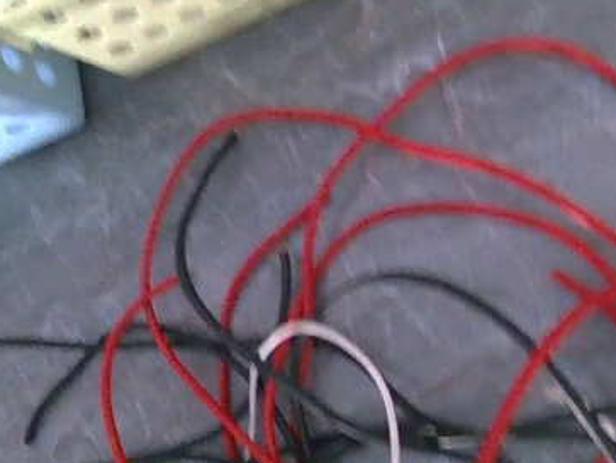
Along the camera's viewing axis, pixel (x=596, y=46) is 189mm out.
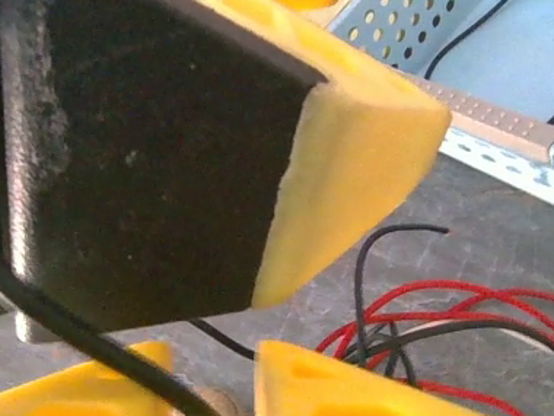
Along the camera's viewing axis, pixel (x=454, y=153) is 337mm out.
